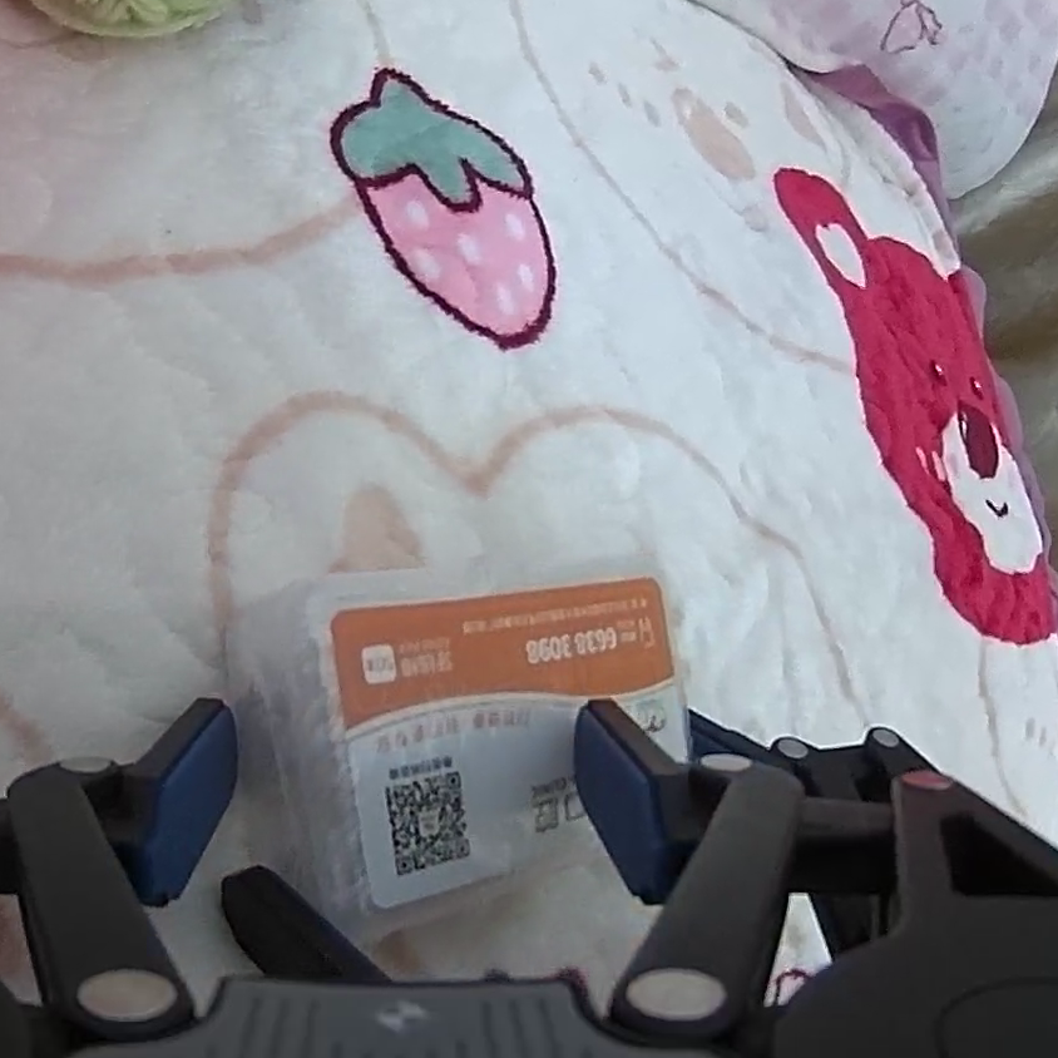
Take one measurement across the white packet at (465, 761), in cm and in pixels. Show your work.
True size ≈ 5.2 cm
Edges: (440, 574), (484, 899)
Apparent size = √((484 - 440)² + (899 - 574)²) = 328 px
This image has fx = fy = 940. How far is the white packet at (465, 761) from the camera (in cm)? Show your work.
Distance from the camera = focal length × true size / apparent size = 940 × 5.2 / 328 = 14.9 cm
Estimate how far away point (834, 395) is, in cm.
31.2
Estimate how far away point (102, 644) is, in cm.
14.8
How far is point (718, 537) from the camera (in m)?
0.247
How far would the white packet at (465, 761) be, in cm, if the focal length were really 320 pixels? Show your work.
Distance from the camera = focal length × true size / apparent size = 320 × 5.2 / 328 = 5.1 cm
